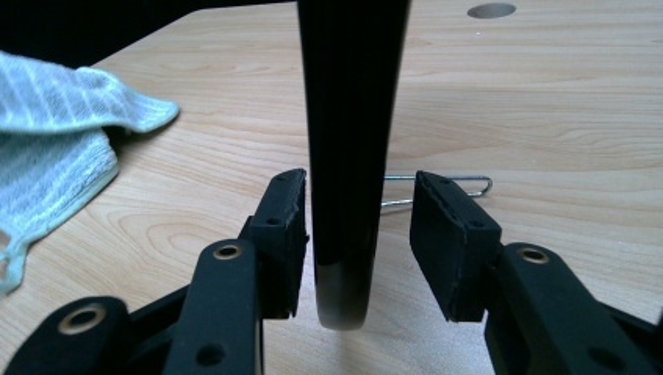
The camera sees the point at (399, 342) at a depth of 14cm.
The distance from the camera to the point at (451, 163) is 21cm.
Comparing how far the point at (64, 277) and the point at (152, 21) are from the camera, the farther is the point at (152, 21).
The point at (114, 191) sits 26cm from the camera.
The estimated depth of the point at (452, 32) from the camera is 35cm.
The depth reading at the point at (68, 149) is 27cm.
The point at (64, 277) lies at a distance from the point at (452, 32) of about 39cm.
